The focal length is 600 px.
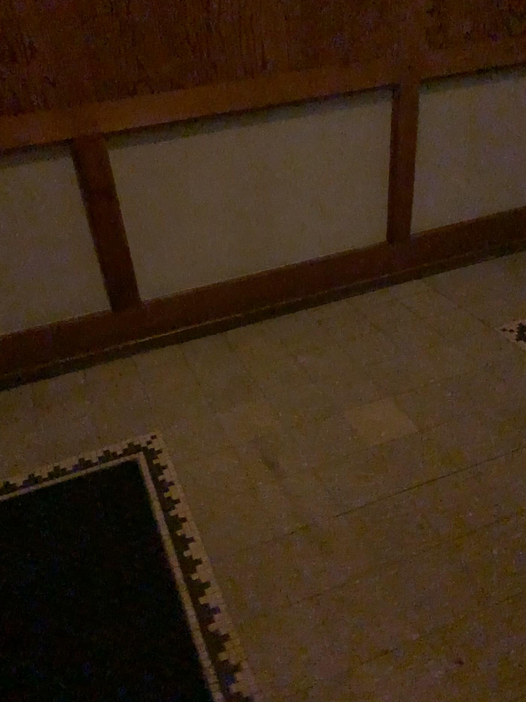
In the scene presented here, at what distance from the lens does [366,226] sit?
269 cm

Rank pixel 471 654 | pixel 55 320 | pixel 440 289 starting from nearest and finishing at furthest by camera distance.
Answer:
pixel 471 654 → pixel 55 320 → pixel 440 289

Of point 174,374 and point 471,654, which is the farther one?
point 174,374

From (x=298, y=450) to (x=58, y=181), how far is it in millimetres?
1248

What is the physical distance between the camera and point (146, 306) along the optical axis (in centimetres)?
247

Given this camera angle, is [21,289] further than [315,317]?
No

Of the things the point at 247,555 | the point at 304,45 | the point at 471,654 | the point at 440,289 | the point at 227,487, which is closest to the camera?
the point at 471,654

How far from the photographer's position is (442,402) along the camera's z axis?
82.7 inches

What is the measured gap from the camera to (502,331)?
2.43 metres

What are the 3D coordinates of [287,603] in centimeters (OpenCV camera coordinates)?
(6, 63, 151)

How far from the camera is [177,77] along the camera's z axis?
81.0 inches

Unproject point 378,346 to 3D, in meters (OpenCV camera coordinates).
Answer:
(0.46, -0.02, 2.43)

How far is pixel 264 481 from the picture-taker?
1862mm

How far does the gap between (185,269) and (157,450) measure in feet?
2.67

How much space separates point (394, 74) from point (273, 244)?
2.66 ft

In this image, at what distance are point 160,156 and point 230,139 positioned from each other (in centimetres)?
28

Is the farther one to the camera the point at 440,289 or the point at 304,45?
the point at 440,289

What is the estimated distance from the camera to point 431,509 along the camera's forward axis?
1716mm

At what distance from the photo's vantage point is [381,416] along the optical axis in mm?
2069

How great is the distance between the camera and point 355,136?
2.44m

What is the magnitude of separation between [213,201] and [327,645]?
1.63 m

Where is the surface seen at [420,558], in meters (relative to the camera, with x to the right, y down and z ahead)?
(0.41, 0.54, 1.59)

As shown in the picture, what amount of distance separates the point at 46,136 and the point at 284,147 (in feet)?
2.89
